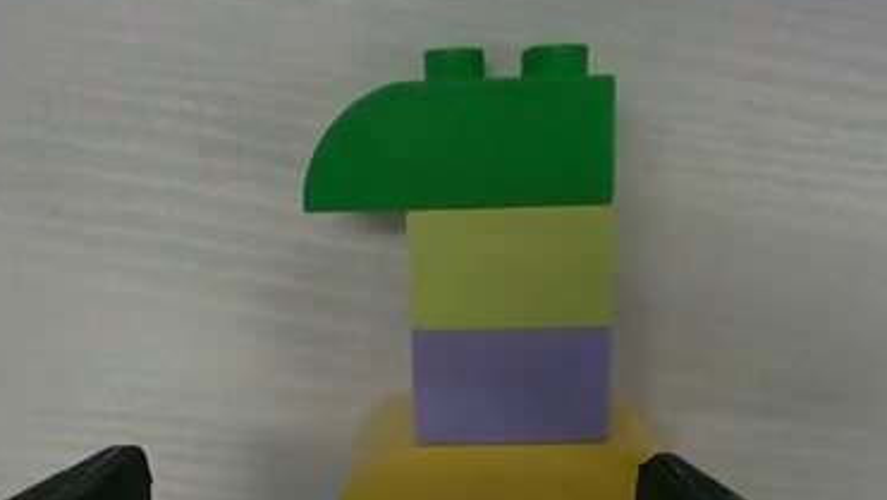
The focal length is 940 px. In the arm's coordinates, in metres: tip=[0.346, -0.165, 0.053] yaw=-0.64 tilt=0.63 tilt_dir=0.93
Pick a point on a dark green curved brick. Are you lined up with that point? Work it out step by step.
Dark green curved brick: pixel (457, 139)
Spot straight below the gripper: (384, 459)
Error right in the picture ≈ 0.011 m
Error up in the picture ≈ 0.052 m
Picture right, in the arm's axes = (cos(yaw), sin(yaw)) = (cos(-0.64), sin(-0.64)) = (0.802, -0.597)
Picture up, in the arm's axes = (-sin(yaw), cos(yaw)) = (0.597, 0.802)
Move = error right × picture right + error up × picture up = 0.011 × (0.802, -0.597) + 0.052 × (0.597, 0.802) = (0.040, 0.035) m
Goal = tip + move = (0.346, -0.165) + (0.040, 0.035) = (0.386, -0.130) m
Length of the move = √(0.040² + 0.035²) = 0.053 m
Lined up (within 0.02 m)? 0.053 ≥ 0.02, so no
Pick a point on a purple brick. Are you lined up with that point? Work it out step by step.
Purple brick: pixel (488, 386)
Spot straight below the gripper: (384, 459)
Error right in the picture ≈ 0.017 m
Error up in the picture ≈ 0.014 m
Picture right, in the arm's axes = (cos(yaw), sin(yaw)) = (cos(-0.64), sin(-0.64)) = (0.802, -0.597)
Picture up, in the arm's axes = (-sin(yaw), cos(yaw)) = (0.597, 0.802)
Move = error right × picture right + error up × picture up = 0.017 × (0.802, -0.597) + 0.014 × (0.597, 0.802) = (0.022, 0.001) m
Goal = tip + move = (0.346, -0.165) + (0.022, 0.001) = (0.368, -0.164) m
Length of the move = √(0.022² + 0.001²) = 0.022 m
Lined up (within 0.02 m)? 0.022 ≥ 0.02, so no
